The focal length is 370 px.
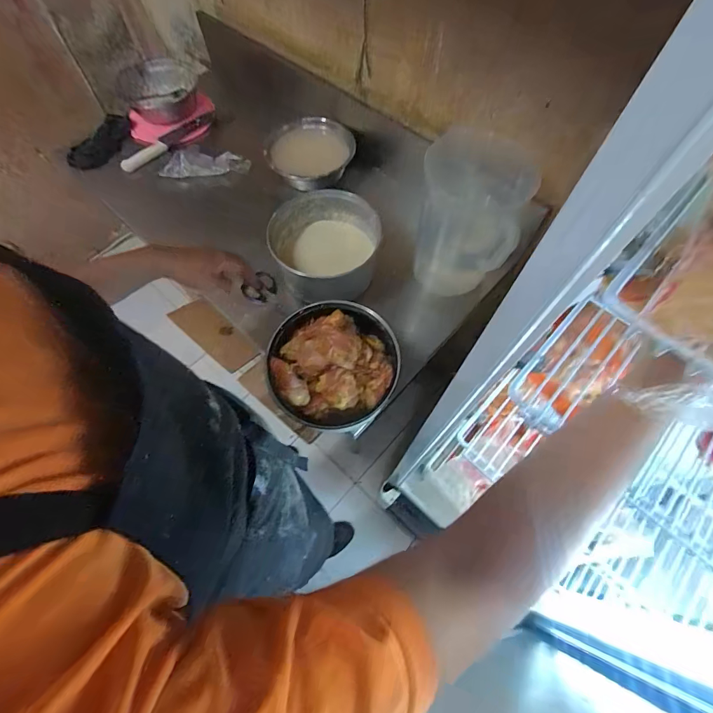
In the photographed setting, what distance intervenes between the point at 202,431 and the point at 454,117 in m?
0.797

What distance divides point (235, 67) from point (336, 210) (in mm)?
842

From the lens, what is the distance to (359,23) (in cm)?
77.6

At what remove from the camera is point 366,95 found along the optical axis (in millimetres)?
905

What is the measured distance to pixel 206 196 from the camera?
1.004 meters

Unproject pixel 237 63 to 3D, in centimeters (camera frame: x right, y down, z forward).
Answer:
(-39.8, -97.8, 122.2)

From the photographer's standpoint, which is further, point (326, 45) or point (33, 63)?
point (33, 63)

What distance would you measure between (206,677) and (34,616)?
0.230ft

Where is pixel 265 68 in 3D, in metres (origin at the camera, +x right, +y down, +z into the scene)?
(-0.298, -0.941, 1.194)

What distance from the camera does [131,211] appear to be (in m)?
1.103

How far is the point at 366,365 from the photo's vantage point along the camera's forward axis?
2.113 ft

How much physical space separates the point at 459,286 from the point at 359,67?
57.5 centimetres

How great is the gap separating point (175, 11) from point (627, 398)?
174.6 cm

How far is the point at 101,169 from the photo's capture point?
1037 millimetres

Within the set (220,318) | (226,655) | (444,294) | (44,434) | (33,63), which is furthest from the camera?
(33,63)

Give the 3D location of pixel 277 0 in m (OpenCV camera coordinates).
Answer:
(-0.184, -0.828, 0.851)

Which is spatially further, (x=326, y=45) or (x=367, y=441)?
(x=367, y=441)

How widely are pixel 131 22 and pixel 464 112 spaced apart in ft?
4.581

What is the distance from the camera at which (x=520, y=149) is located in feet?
2.428

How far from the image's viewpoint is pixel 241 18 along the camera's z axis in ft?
3.234

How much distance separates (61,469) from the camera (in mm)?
181

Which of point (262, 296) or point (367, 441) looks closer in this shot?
point (262, 296)

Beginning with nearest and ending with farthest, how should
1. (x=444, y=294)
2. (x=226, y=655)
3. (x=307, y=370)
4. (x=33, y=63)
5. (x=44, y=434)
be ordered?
(x=226, y=655) → (x=44, y=434) → (x=307, y=370) → (x=444, y=294) → (x=33, y=63)
